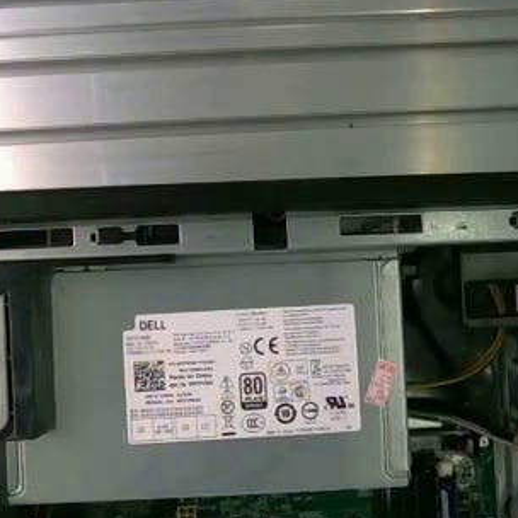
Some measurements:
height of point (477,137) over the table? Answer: 0.0 in
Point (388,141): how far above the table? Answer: 0.0 in
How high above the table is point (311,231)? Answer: 6.5 in
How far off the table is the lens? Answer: 14.9 in
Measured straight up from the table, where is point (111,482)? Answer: 6.0 in
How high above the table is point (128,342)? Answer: 6.1 in
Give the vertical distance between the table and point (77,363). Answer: 6.1 in
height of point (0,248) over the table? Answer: 6.5 in
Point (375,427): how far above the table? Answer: 6.1 in
